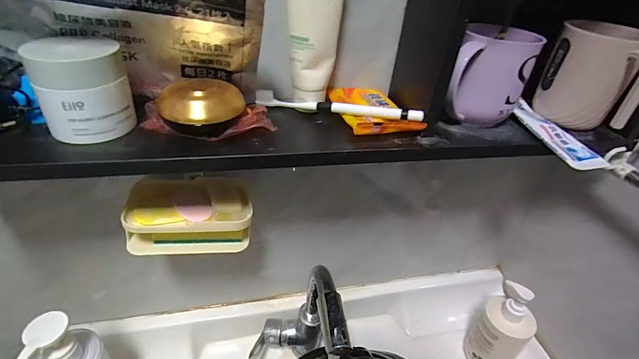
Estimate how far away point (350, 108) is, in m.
0.372
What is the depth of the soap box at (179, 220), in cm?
42.1
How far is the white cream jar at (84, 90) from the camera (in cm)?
31.5
